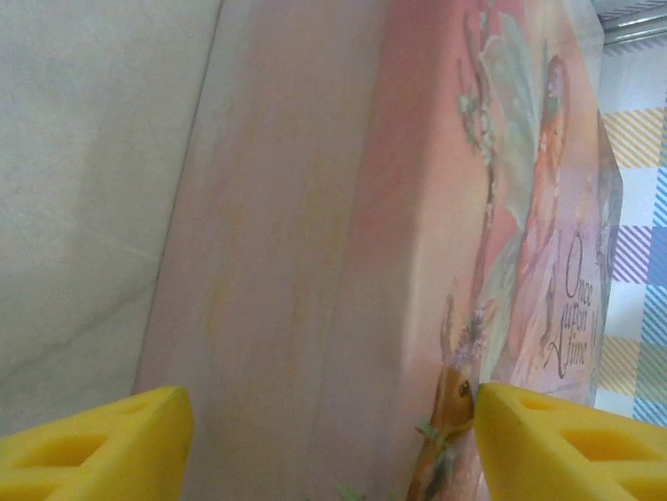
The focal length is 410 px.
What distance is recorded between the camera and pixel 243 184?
0.343ft

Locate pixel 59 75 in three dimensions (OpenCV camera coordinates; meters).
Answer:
(-0.066, -0.043, 0.100)

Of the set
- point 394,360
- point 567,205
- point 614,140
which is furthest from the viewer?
point 614,140

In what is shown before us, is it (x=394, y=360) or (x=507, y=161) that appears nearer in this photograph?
(x=394, y=360)

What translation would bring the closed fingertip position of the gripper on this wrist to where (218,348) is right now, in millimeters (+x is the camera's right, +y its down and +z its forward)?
(-27, -12, 6)

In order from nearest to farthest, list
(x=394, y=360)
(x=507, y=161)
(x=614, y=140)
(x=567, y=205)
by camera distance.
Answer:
(x=394, y=360) < (x=507, y=161) < (x=567, y=205) < (x=614, y=140)

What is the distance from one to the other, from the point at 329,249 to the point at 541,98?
77 millimetres

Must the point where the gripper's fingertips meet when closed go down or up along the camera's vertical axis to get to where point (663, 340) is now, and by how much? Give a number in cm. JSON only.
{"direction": "down", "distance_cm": 9.7}

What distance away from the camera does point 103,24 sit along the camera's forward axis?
10.6 cm

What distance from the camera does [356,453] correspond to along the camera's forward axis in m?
0.070

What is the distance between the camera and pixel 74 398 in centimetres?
10.9

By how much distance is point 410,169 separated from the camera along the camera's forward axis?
73 millimetres

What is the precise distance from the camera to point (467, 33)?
0.077 metres

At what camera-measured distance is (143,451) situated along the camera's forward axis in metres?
0.071

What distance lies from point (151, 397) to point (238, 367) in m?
0.019

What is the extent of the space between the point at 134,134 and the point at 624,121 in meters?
0.747

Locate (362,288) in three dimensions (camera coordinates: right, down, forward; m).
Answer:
(0.006, 0.007, 0.075)

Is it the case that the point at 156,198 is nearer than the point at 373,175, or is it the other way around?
the point at 373,175

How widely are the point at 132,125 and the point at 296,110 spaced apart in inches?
1.98

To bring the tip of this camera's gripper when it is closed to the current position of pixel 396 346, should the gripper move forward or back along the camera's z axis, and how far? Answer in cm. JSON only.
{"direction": "back", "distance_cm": 2.4}

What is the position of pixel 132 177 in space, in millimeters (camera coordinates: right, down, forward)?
(-55, -21, 115)

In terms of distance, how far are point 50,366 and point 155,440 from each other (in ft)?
0.159

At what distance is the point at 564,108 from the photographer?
0.130 metres

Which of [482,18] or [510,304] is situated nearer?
[482,18]

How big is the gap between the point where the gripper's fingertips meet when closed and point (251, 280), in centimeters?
3.4

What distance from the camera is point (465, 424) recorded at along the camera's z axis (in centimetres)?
9.0

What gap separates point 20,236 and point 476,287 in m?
0.107
